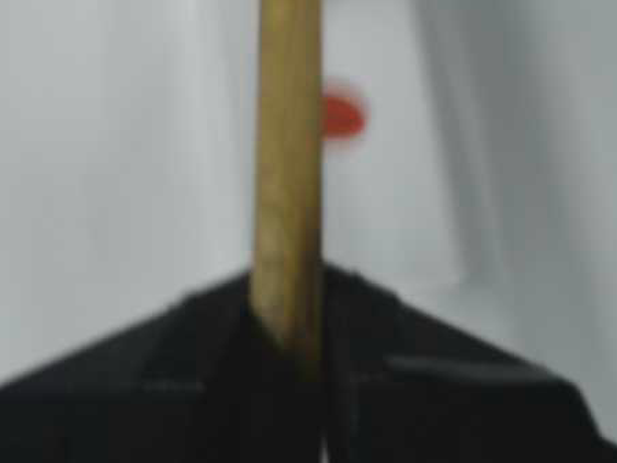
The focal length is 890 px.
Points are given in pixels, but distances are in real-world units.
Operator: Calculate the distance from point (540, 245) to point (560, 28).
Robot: 7.6cm
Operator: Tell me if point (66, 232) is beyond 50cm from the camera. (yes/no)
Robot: no
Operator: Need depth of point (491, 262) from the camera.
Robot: 26.0cm
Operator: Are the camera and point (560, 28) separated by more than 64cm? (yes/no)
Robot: no
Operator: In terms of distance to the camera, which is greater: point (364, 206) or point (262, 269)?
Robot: point (364, 206)
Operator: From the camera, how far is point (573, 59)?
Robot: 28.5cm
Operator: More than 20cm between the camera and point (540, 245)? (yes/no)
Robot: yes
